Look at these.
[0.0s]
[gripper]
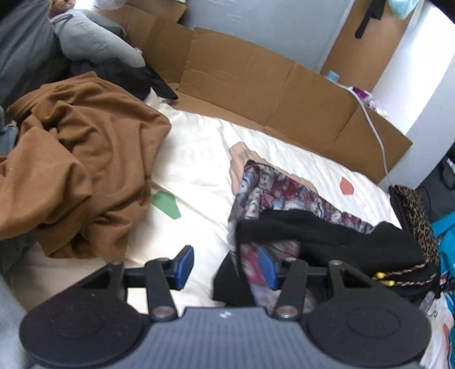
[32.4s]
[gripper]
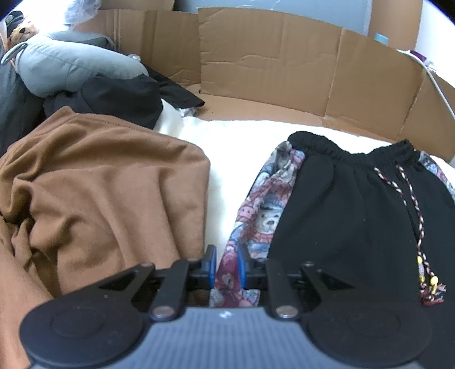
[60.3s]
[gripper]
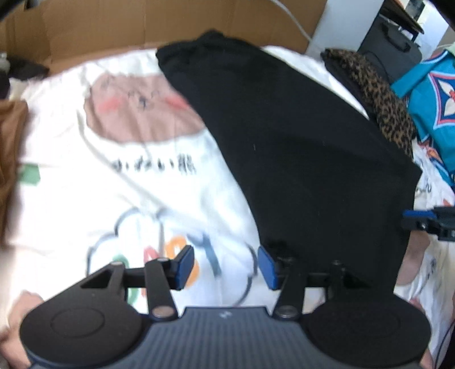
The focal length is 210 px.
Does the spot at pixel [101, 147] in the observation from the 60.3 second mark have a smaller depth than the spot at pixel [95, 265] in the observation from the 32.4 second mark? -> no
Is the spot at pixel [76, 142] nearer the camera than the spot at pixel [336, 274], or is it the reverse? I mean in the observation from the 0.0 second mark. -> the spot at pixel [336, 274]
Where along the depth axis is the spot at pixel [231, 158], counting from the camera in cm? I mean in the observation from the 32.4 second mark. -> ~27.2 cm
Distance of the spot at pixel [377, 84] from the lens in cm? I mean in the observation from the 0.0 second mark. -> ~62.0 cm
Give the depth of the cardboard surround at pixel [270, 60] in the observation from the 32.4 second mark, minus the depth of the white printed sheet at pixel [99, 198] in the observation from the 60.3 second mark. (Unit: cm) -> 16.2 cm
